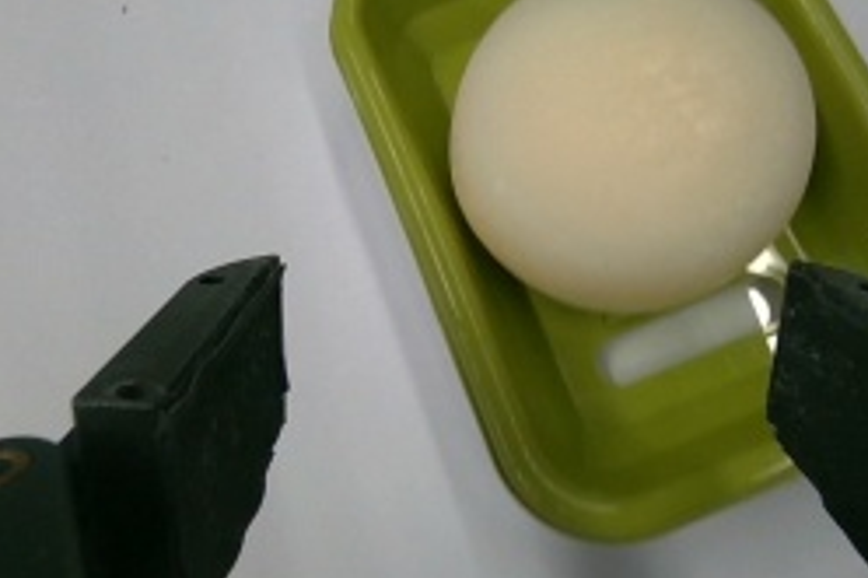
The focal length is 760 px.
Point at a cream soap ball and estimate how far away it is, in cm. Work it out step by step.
Position in the image: (631, 131)
Opposite edges: (453, 134), (813, 134)
Apparent size = 813 - 453 = 360 px
Actual size ~ 6.4 cm
Distance from the camera = focal length * actual size / apparent size = 760 * 6.4 / 360 = 13.5 cm
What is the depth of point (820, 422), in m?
0.084
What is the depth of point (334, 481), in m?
0.168
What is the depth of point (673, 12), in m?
0.134
